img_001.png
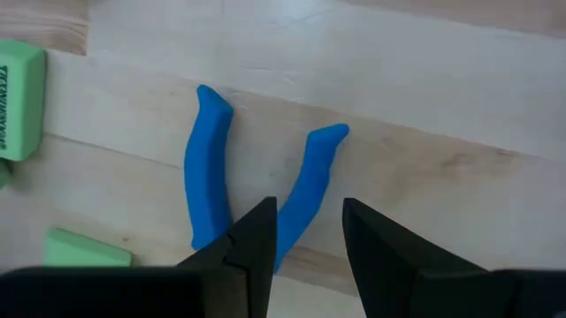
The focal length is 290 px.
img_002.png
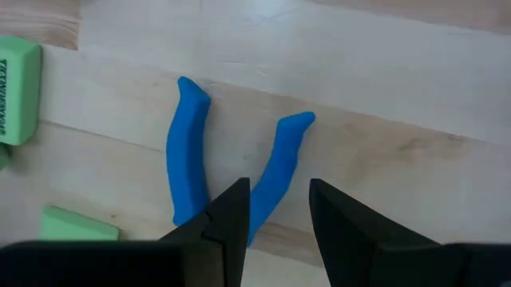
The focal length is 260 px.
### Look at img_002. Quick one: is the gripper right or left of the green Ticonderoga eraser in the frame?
Right

